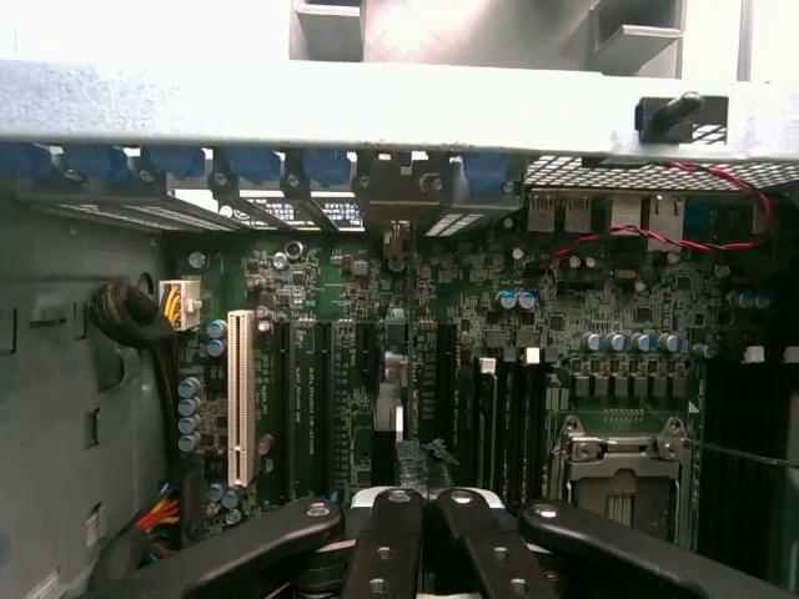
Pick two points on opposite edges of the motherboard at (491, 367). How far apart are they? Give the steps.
Real size ~ 27.2 cm
Edges: (180, 359), (704, 374)
Apparent size = sqrt((704 - 180)**2 + (374 - 359)**2) = 524 px
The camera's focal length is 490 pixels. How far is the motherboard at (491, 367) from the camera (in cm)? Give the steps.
Depth = focal length * real size / apparent size = 490 * 27.2 / 524 = 25.4 cm
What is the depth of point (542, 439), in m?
0.25
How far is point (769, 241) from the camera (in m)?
0.26
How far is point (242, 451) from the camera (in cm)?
23.7
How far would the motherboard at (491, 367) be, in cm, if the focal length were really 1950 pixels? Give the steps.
Depth = focal length * real size / apparent size = 1950 * 27.2 / 524 = 101.2 cm
